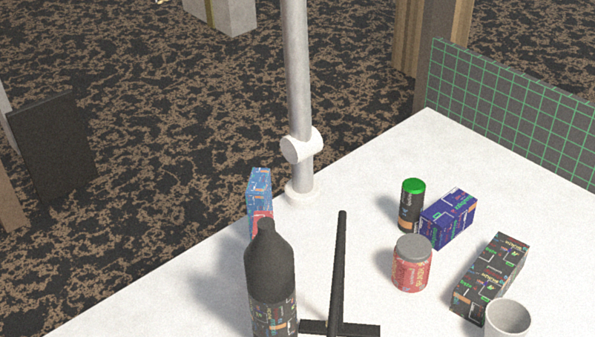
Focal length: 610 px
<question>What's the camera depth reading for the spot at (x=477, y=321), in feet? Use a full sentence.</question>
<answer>The distance between the lens and the spot at (x=477, y=321) is 3.9 feet.</answer>
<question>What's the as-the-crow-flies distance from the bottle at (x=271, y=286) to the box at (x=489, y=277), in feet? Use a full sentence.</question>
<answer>Measured in 3D, the distance from the bottle at (x=271, y=286) to the box at (x=489, y=277) is 1.5 feet.</answer>
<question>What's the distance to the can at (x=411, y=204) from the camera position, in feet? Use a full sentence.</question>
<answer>Measured from the camera, the can at (x=411, y=204) is 4.4 feet away.</answer>
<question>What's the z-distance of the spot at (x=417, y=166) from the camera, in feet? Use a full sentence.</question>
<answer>The spot at (x=417, y=166) is at a depth of 5.2 feet.</answer>
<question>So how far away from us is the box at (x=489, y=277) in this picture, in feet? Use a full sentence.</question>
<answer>The camera's distance to the box at (x=489, y=277) comes out to 4.0 feet.</answer>
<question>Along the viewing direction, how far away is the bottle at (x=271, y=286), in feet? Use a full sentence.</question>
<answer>Seen from the camera, the bottle at (x=271, y=286) lies at a depth of 3.4 feet.</answer>
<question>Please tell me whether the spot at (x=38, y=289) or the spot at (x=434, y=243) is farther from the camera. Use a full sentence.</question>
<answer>Between the spot at (x=38, y=289) and the spot at (x=434, y=243), the more distant from the lens is the spot at (x=38, y=289).</answer>
